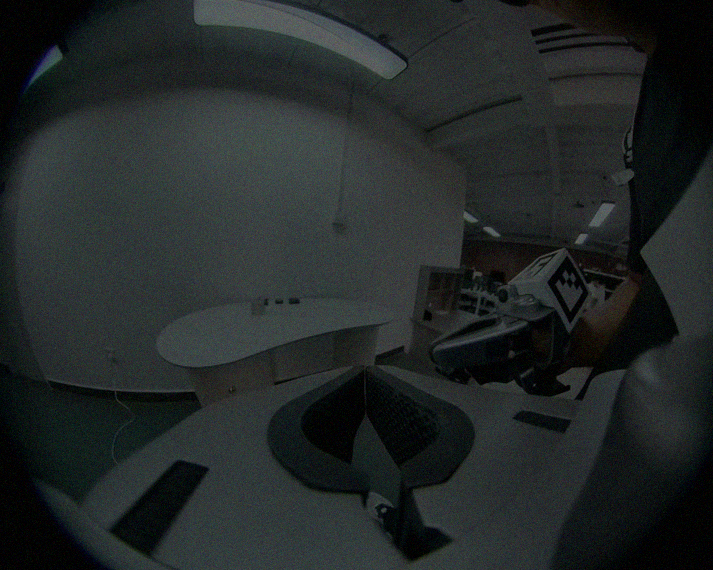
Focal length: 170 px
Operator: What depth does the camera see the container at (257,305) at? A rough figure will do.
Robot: Approximately 0.77m.
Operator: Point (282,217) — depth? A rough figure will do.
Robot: Approximately 0.99m.
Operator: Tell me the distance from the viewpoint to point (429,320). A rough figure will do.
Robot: Approximately 1.81m.
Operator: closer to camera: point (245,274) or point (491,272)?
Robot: Point (245,274).
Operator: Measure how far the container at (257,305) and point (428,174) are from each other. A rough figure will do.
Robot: Approximately 2.01m.
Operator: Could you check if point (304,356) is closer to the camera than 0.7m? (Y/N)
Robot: N.
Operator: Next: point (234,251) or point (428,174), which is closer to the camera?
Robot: Point (234,251).
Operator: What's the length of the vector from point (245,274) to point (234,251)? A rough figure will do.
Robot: Approximately 0.16m.
